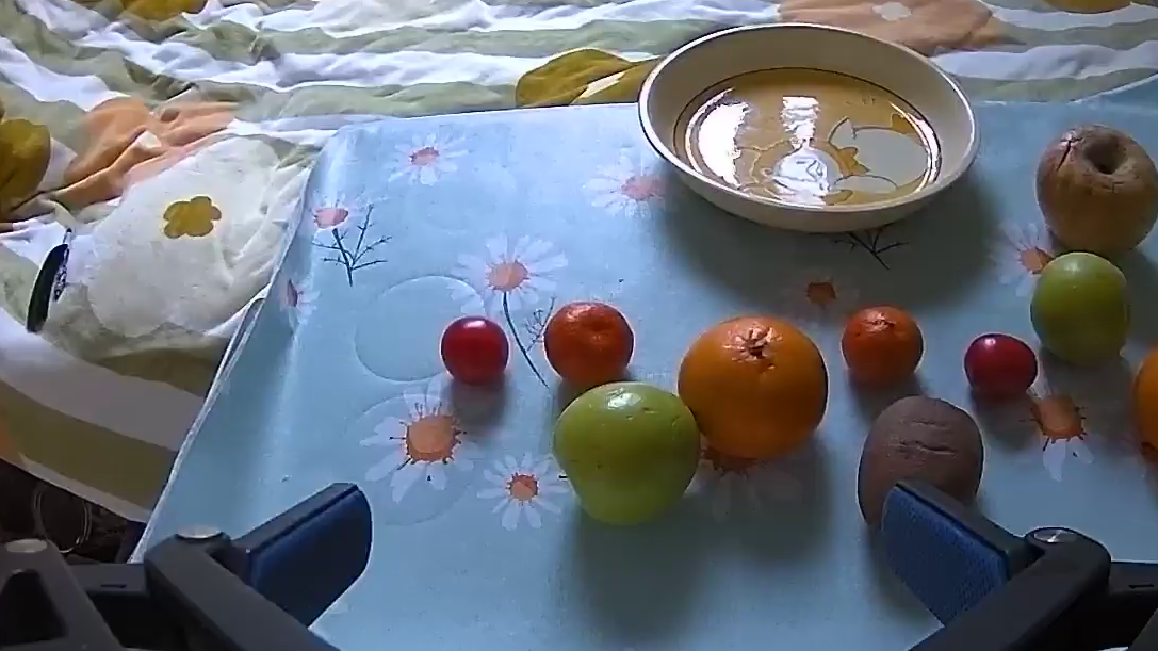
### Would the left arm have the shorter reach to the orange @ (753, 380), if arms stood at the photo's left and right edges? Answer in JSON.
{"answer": "no"}

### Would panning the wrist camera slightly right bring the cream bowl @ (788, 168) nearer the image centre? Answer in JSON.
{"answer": "yes"}

